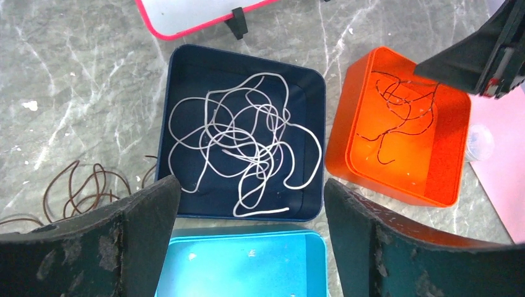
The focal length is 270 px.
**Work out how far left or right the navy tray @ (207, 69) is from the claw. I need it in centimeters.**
left by 6.7 centimeters

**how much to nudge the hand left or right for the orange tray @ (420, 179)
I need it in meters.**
right by 0.257 meters

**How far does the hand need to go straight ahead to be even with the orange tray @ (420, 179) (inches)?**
6.0 inches

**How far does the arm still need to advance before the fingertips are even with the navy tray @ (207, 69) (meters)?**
0.216 meters

